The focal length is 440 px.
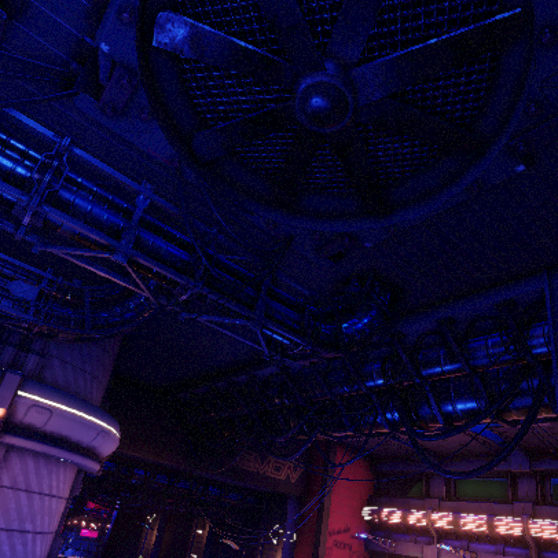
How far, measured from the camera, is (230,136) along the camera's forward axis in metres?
6.66

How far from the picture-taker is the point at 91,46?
6594 mm

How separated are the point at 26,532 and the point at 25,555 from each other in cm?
63

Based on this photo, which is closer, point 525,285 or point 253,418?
point 525,285

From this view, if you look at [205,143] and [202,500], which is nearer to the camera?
[205,143]

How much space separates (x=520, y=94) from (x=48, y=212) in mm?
6122

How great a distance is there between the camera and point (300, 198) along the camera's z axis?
7.90 metres

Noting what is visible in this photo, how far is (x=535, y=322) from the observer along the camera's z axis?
10.6 m

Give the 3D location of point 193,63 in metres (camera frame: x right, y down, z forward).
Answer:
(-1.14, -2.80, 6.31)

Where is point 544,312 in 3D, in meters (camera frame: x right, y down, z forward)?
(6.22, 0.85, 10.19)

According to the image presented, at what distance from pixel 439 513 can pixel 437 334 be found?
15964 mm

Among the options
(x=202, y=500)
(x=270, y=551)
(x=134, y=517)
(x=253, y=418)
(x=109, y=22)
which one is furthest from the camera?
(x=134, y=517)

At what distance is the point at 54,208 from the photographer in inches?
243

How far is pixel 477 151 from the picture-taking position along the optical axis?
20.9ft

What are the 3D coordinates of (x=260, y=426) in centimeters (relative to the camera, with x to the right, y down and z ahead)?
(-77, 629, 1780)

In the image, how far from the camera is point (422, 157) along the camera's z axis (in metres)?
6.89

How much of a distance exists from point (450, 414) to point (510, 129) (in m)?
8.92

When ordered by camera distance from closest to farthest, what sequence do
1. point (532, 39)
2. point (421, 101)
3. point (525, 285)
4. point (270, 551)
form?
point (532, 39), point (421, 101), point (525, 285), point (270, 551)

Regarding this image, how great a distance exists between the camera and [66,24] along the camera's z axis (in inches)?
270

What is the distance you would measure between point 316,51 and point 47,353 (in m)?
11.3

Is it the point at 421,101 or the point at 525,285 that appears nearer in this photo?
the point at 421,101

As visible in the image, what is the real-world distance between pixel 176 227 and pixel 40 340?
5.78m

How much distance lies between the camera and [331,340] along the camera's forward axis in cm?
894
